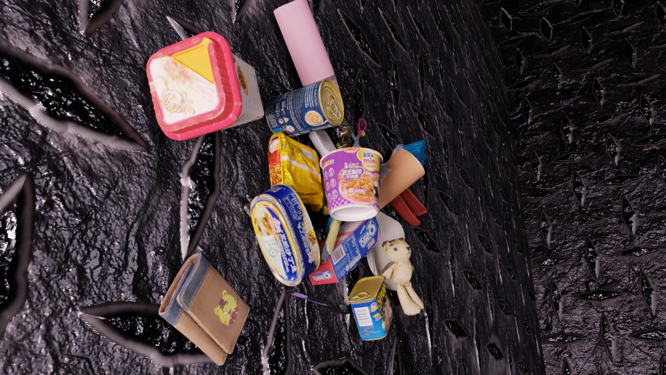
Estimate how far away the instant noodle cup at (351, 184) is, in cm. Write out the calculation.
Opposite edges: (351, 147), (351, 221)
Actual size: about 12.5 cm
Apparent size = 221 - 147 = 74 px
Focal length: about 480 px
Depth = focal length * actual size / apparent size = 480 * 12.5 / 74 = 81.1 cm
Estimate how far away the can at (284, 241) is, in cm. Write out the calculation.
Opposite edges: (265, 191), (303, 280)
Actual size: about 14.3 cm
Apparent size = sqrt((303 - 265)^2 + (280 - 191)^2) = 97 px
Depth = focal length * actual size / apparent size = 480 * 14.3 / 97 = 70.8 cm
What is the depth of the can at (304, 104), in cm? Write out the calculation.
Opposite edges: (267, 124), (342, 98)
Actual size: about 13.1 cm
Apparent size = sqrt((342 - 267)^2 + (124 - 98)^2) = 79 px
Depth = focal length * actual size / apparent size = 480 * 13.1 / 79 = 79.6 cm
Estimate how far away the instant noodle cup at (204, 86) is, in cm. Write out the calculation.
Opposite edges: (151, 99), (254, 70)
Actual size: about 13.8 cm
Apparent size = sqrt((254 - 151)^2 + (99 - 70)^2) = 107 px
Depth = focal length * actual size / apparent size = 480 * 13.8 / 107 = 61.9 cm
